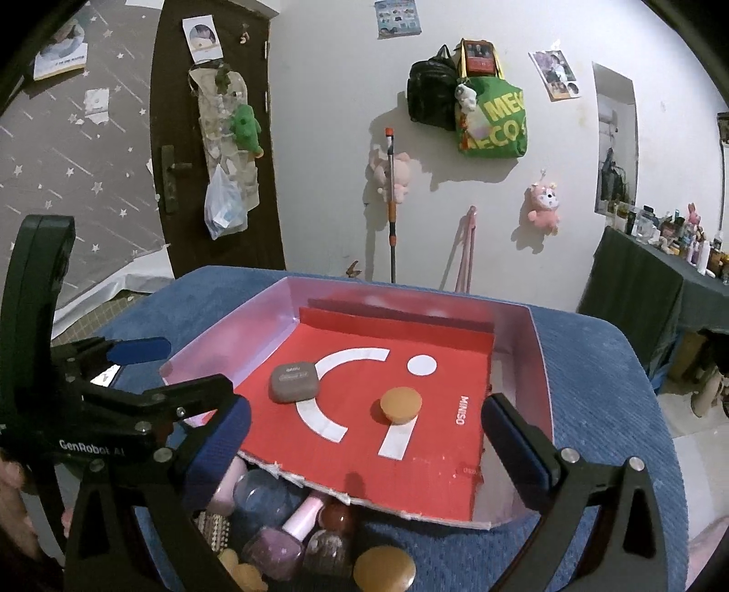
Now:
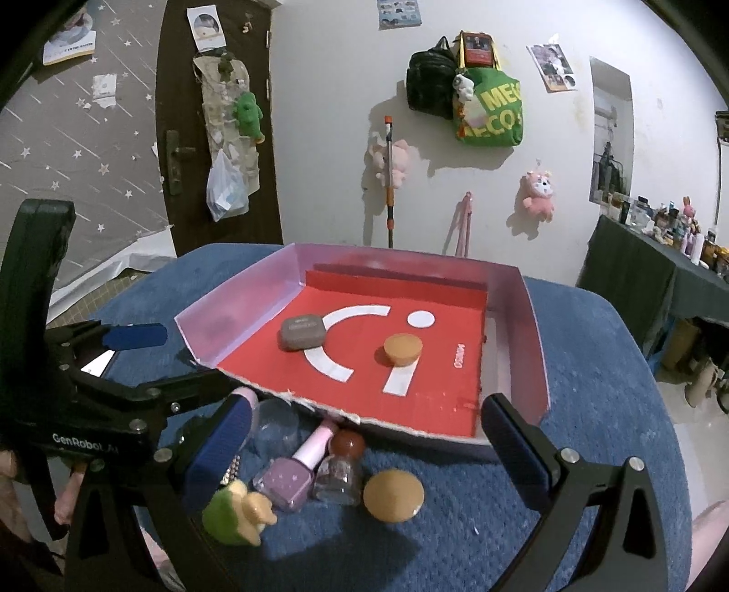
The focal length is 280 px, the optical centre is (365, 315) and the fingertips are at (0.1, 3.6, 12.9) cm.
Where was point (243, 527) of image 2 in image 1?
out of view
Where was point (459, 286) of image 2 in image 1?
[464, 327]
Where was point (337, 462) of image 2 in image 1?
[327, 539]
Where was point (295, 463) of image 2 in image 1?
[285, 535]
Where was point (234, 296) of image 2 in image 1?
[227, 335]
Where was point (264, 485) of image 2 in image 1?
[254, 555]
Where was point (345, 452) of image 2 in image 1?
[336, 527]
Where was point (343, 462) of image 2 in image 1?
[333, 538]
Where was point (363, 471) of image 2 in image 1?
[354, 545]
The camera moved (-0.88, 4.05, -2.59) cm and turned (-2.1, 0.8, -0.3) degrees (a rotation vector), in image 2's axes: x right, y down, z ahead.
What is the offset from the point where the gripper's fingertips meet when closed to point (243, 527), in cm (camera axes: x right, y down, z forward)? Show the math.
Match in image 1: out of view, so can't triangulate
Depth ~ 11.7 cm
Right of the camera ~ -7.2 cm
Down from the camera ~ 12.4 cm
From the fingertips = (right, down, depth) - fingertips = (-7.2, 12.4, 11.7) - (0.1, 3.6, 12.9) = (-7.3, 8.8, -1.2) cm
Would the fingertips close on that exact spot? no
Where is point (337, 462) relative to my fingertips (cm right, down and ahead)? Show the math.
Match in image 1: (327, 539)
Lens distortion: too large to triangulate
Depth ~ 16.2 cm
Right of the camera ~ -1.8 cm
Down from the camera ~ 9.4 cm
From the fingertips = (right, down, depth) - fingertips = (-1.8, 9.4, 16.2) - (0.1, 3.6, 12.9) = (-1.9, 5.8, 3.3) cm
Would the fingertips close on that exact spot? no
